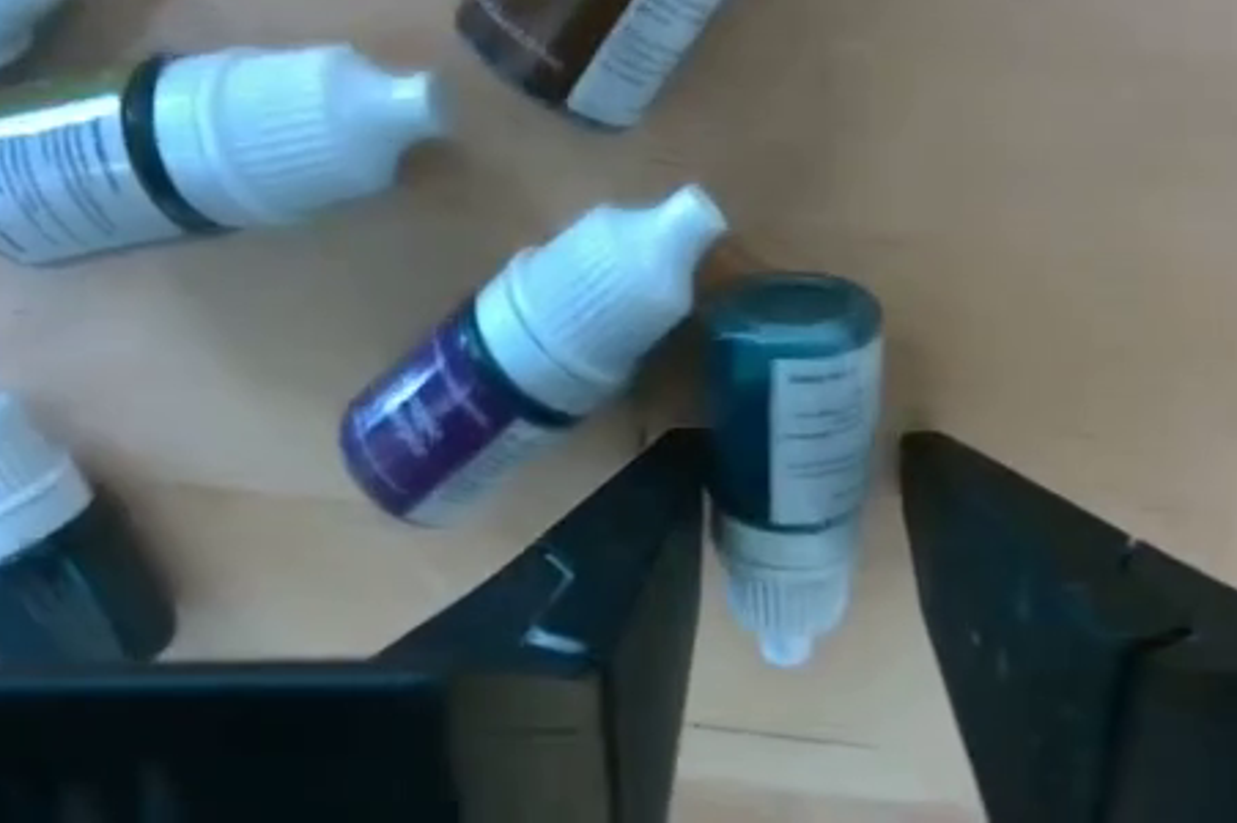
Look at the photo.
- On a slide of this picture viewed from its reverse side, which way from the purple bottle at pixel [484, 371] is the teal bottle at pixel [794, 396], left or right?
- left
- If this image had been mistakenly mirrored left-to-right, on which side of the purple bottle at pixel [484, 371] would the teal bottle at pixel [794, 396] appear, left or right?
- left
